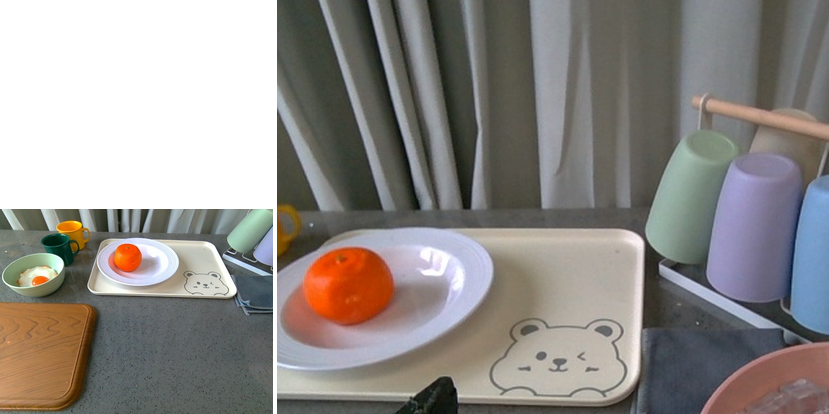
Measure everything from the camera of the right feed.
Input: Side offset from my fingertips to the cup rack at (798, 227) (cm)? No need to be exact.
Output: right 12 centimeters
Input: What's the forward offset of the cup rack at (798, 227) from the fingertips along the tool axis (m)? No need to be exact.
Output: 0.28 meters
